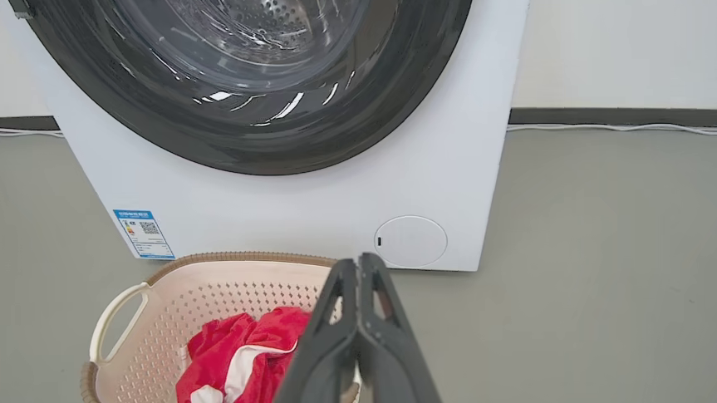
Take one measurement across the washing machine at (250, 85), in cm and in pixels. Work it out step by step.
Real size ~ 58.0 cm
Edges: (38, 85), (513, 85)
Size in pixels = 513 - 38 = 475 px
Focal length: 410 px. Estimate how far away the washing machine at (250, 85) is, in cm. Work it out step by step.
Distance from the camera = focal length * real size / size in pixels = 410 * 58.0 / 475 = 50.1 cm
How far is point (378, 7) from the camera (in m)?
0.405
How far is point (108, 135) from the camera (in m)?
0.548
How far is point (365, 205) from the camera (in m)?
0.582
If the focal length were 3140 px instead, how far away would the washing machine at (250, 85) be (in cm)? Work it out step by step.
Distance from the camera = focal length * real size / size in pixels = 3140 * 58.0 / 475 = 383.4 cm
